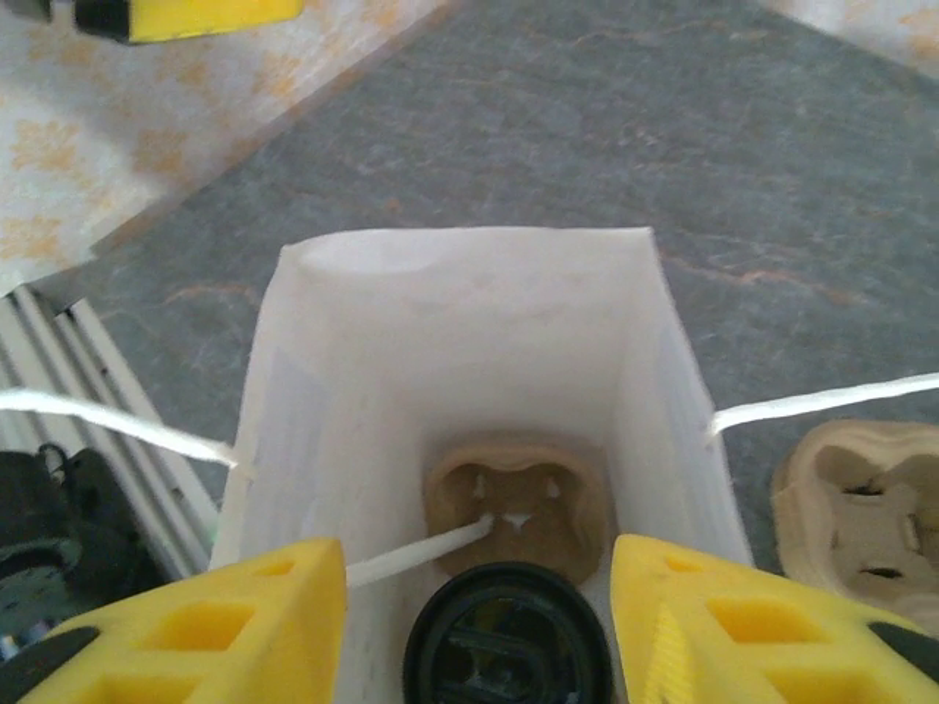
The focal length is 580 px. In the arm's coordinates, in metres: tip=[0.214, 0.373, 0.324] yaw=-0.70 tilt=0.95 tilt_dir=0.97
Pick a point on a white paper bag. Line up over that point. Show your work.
White paper bag: pixel (455, 323)
Where the gripper would land: (537, 618)
Offset right in the picture ≈ -0.021 m
Offset up in the picture ≈ 0.099 m
Picture right, in the arm's axes = (cos(yaw), sin(yaw)) = (cos(-0.70), sin(-0.70)) = (0.765, -0.644)
Picture up, in the arm's axes = (-sin(yaw), cos(yaw)) = (0.644, 0.765)
Move = offset right × picture right + offset up × picture up = -0.021 × (0.765, -0.644) + 0.099 × (0.644, 0.765) = (0.048, 0.089) m
Goal = tip + move = (0.214, 0.373) + (0.048, 0.089) = (0.262, 0.462) m
Distance to move = √(0.048² + 0.089²) = 0.101 m
Already lined up (within 0.02 m)? 0.101 ≥ 0.02, so no
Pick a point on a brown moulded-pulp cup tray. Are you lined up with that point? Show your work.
Brown moulded-pulp cup tray: pixel (514, 506)
Where the gripper would land: (537, 618)
Offset right in the picture ≈ -0.018 m
Offset up in the picture ≈ 0.075 m
Picture right, in the arm's axes = (cos(yaw), sin(yaw)) = (cos(-0.70), sin(-0.70)) = (0.765, -0.644)
Picture up, in the arm's axes = (-sin(yaw), cos(yaw)) = (0.644, 0.765)
Move = offset right × picture right + offset up × picture up = -0.018 × (0.765, -0.644) + 0.075 × (0.644, 0.765) = (0.035, 0.069) m
Goal = tip + move = (0.214, 0.373) + (0.035, 0.069) = (0.249, 0.442) m
Distance to move = √(0.035² + 0.069²) = 0.077 m
Lined up (within 0.02 m)? 0.077 ≥ 0.02, so no
